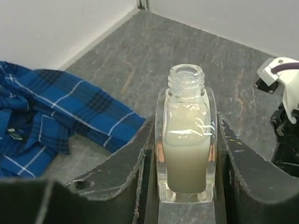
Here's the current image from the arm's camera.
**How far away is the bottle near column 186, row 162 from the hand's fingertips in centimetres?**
4.4

